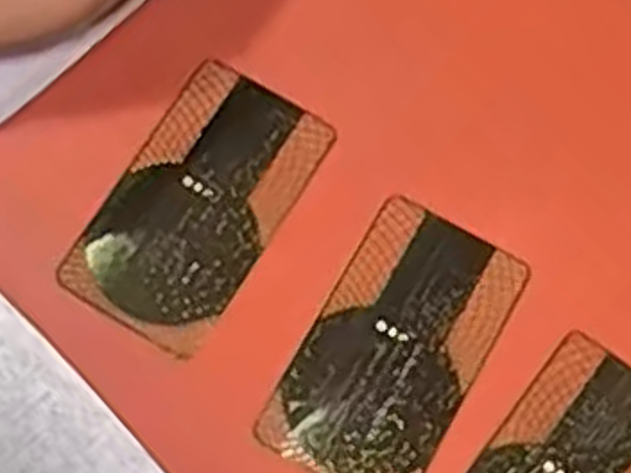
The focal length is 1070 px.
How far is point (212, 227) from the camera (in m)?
0.318
